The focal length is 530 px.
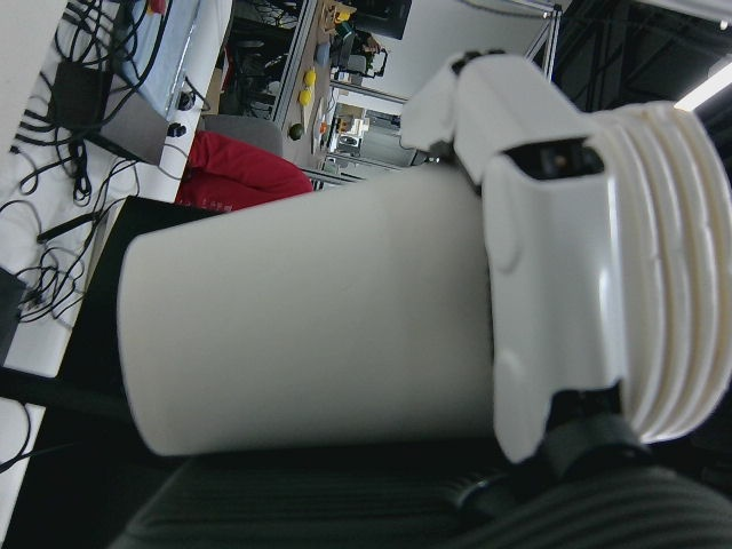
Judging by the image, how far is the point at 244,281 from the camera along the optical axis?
0.11 m

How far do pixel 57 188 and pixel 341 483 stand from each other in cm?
77.2

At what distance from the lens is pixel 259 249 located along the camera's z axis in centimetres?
11.1

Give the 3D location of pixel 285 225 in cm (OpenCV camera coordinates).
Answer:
(-1.7, -1.1, 11.3)

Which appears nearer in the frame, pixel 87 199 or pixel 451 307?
pixel 451 307

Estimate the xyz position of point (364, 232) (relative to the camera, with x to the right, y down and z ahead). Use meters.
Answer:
(-0.001, -0.009, 0.107)

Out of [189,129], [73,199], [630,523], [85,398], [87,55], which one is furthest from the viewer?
[189,129]

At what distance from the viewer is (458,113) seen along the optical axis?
4.08 inches

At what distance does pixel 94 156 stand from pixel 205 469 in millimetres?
824

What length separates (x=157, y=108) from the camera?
2.909 ft

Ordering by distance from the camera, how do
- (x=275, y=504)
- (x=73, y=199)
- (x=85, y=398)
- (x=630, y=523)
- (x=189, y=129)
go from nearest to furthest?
(x=630, y=523) < (x=275, y=504) < (x=85, y=398) < (x=73, y=199) < (x=189, y=129)

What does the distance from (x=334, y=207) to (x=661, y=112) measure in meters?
0.07

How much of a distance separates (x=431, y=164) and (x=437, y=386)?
0.05m

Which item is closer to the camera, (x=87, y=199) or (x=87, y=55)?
(x=87, y=55)

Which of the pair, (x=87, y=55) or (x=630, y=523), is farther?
(x=87, y=55)

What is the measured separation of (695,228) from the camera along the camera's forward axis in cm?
9.0

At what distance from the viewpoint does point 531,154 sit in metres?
0.09

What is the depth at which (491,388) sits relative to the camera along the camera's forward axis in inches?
4.13

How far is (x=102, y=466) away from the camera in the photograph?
2.008 feet

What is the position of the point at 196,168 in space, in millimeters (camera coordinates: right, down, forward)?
(-433, -278, 1342)

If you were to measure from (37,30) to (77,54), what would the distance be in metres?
0.20

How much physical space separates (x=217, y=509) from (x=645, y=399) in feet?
0.26

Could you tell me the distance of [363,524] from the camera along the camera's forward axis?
3.55 inches
